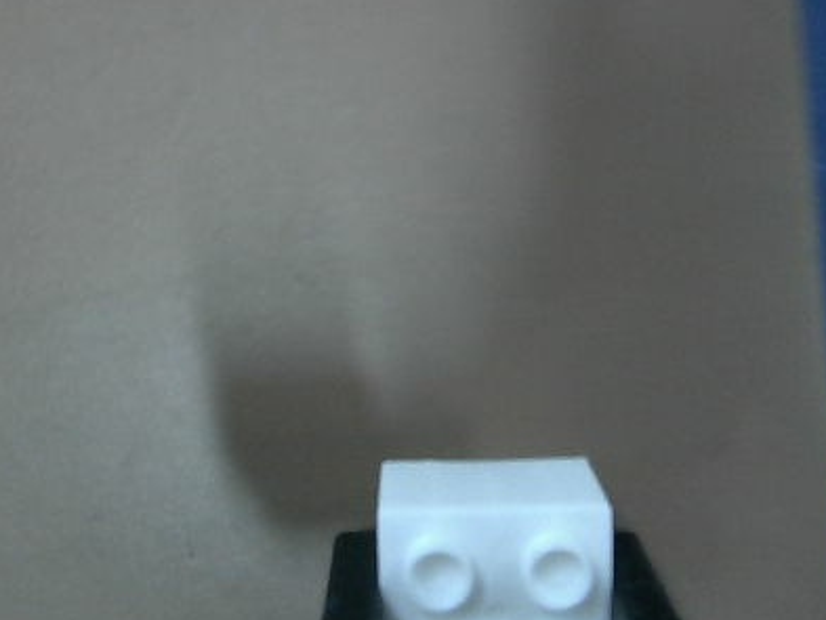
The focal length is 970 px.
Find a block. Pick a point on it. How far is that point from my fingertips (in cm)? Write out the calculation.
Where the fingertips would meet: at (496, 579), depth ≈ 16.0 cm
Block: at (492, 547), depth ≈ 13.8 cm
Ahead = object depth - fingertip depth = 13.8 - 16.0 = -2.2 cm
Right of the fingertips ≈ -0.2 cm
Down from the fingertips ≈ -1.3 cm
Distance = √(ahead² + right² + down²) = √((-2.2)² + (-0.2)² + (-1.3)²) = 2.6 cm
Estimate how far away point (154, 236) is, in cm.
17.2
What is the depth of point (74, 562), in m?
0.178
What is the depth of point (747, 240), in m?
0.168
